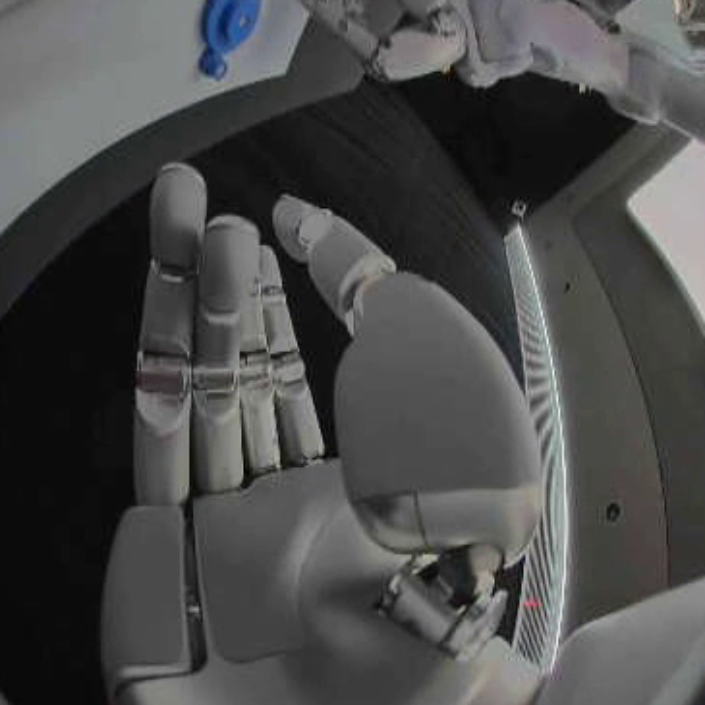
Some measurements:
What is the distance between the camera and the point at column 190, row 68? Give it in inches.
Its depth is about 5.3 inches.

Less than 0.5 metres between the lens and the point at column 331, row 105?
no

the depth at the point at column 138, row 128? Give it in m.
I'd say 0.130 metres.

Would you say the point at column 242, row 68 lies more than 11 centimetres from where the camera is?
yes

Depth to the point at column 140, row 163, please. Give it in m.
Depth: 0.165 metres.

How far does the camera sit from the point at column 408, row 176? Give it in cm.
About 147.6 centimetres.

